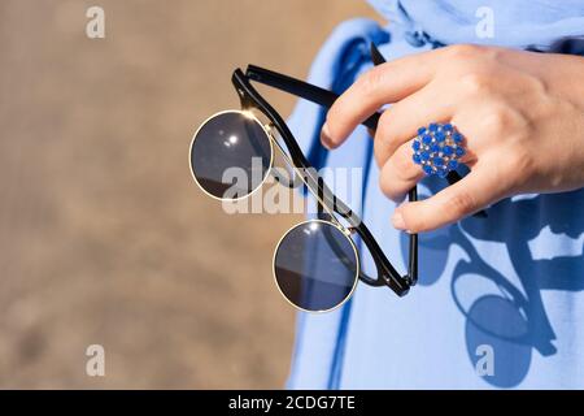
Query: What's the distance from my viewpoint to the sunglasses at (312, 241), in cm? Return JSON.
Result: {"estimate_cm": 61.0}
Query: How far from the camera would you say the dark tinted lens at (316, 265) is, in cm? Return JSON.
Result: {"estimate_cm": 61.2}
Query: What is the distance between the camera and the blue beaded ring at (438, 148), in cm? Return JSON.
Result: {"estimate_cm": 52.7}
